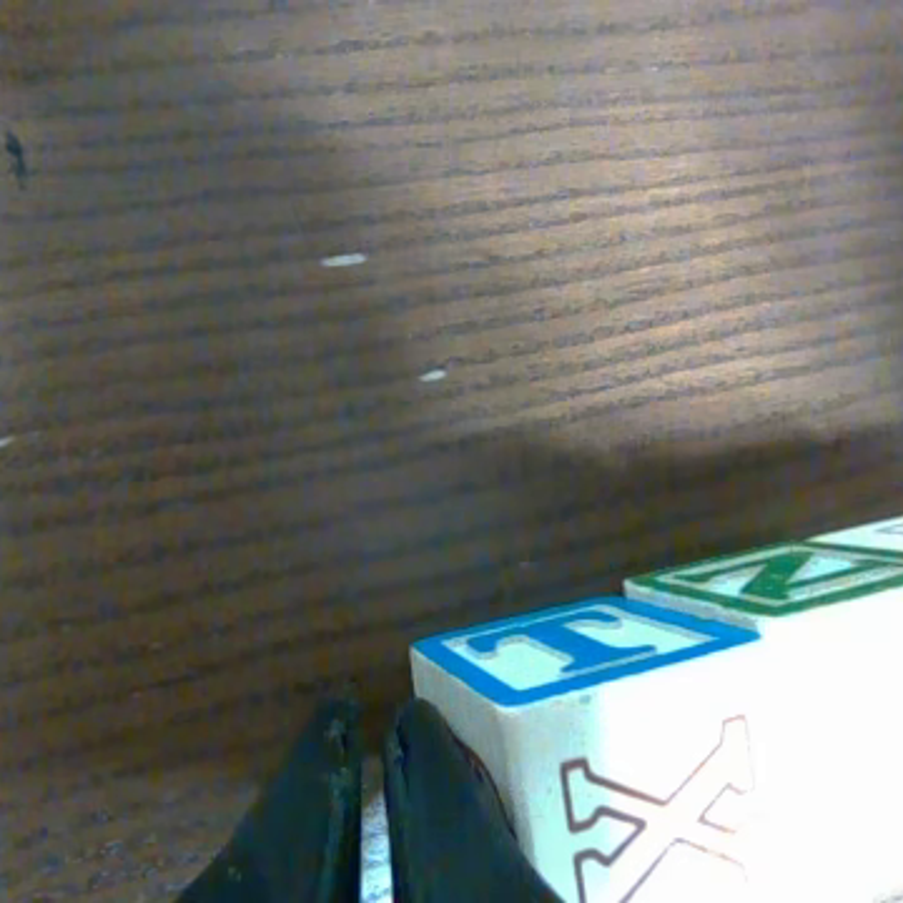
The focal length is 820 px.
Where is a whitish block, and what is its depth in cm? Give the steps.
Position in the image: (588, 691)
Opposite edges: (470, 749), (751, 749)
Size in pixels = 751 - 470 = 281 px
Real size ~ 2.7 cm
Depth = focal length * real size / size in pixels = 820 * 2.7 / 281 = 7.9 cm
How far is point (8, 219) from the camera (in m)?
0.09
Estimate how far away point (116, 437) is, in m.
0.09
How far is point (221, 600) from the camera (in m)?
0.10
